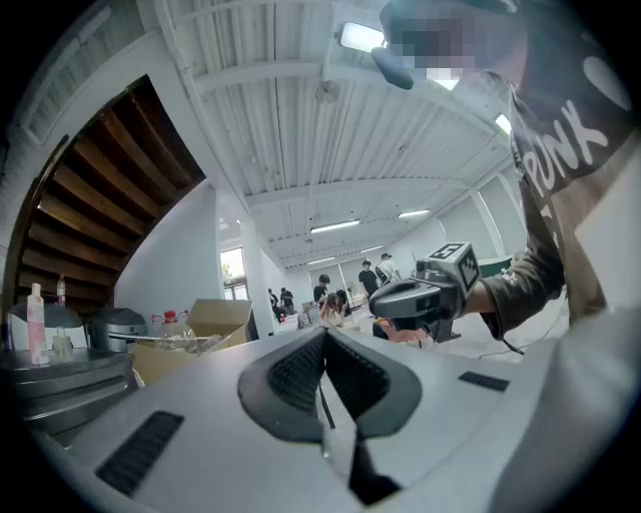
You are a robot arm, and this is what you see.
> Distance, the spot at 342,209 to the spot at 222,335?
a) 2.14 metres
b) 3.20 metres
b) 3.20 metres
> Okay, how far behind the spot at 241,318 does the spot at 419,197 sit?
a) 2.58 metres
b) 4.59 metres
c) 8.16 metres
a) 2.58 metres
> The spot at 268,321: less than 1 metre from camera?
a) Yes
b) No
b) No
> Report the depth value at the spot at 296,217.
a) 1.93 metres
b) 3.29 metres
b) 3.29 metres
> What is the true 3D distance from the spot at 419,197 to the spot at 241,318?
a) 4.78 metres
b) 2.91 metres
a) 4.78 metres
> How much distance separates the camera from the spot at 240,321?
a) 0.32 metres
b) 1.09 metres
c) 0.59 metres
b) 1.09 metres
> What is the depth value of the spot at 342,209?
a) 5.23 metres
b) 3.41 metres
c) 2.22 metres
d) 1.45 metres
b) 3.41 metres
